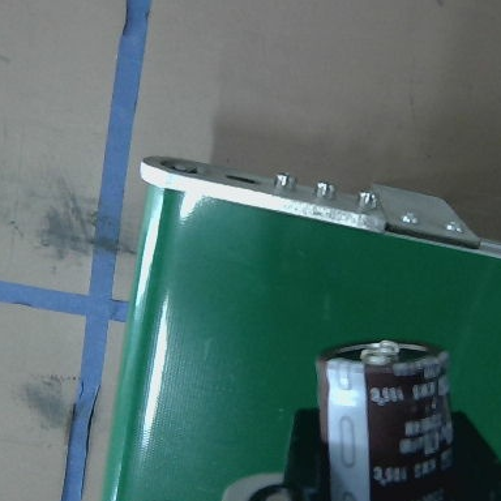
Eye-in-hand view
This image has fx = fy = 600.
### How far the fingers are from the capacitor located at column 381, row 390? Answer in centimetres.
4.7 cm in a straight line.

